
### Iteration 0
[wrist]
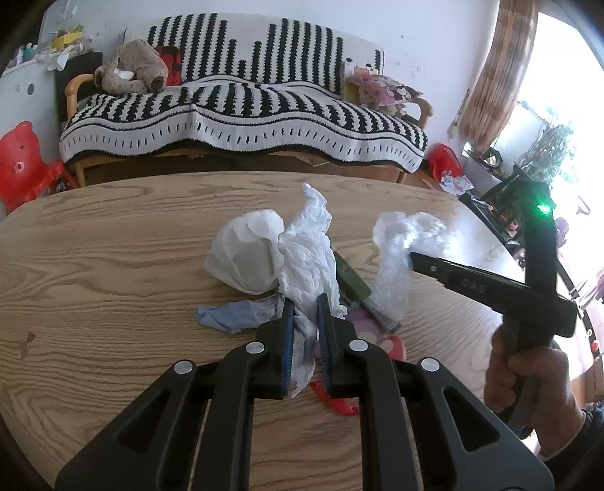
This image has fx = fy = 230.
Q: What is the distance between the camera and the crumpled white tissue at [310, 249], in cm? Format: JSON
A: {"estimate_cm": 12.9}
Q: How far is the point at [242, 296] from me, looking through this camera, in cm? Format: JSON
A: {"estimate_cm": 21.2}
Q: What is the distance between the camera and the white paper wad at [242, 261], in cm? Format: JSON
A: {"estimate_cm": 18.0}
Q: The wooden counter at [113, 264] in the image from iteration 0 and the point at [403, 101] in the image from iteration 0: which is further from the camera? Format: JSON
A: {"estimate": "point at [403, 101] in the image from iteration 0"}
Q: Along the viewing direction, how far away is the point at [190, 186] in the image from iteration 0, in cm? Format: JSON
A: {"estimate_cm": 31.3}

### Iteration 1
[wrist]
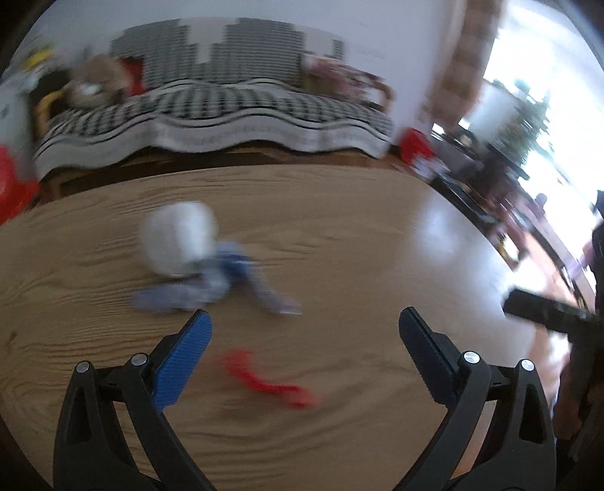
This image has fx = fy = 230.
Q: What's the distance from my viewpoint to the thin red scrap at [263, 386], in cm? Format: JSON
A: {"estimate_cm": 16.5}

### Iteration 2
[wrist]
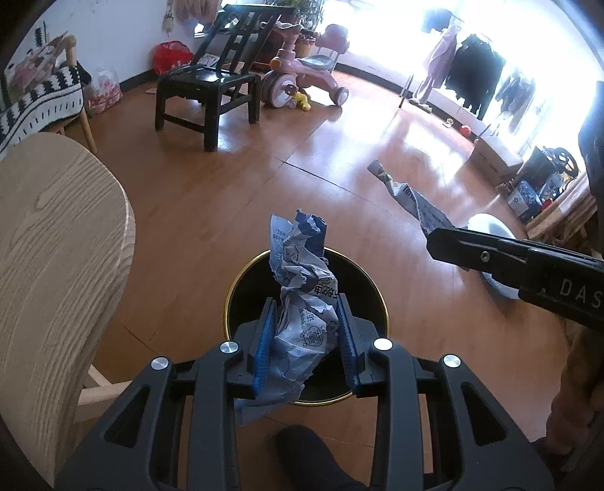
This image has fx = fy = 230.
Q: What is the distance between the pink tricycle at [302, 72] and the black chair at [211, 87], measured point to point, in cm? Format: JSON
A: {"estimate_cm": 68.7}
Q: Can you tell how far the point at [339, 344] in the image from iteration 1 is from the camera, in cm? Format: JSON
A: {"estimate_cm": 20.7}
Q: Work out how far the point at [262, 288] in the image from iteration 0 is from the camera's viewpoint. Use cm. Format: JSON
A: {"estimate_cm": 18.9}
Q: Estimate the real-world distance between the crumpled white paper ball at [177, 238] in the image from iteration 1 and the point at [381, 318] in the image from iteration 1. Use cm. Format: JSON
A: {"estimate_cm": 22.3}
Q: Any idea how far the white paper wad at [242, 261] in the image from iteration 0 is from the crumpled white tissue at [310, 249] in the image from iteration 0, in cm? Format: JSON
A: {"estimate_cm": 7.4}
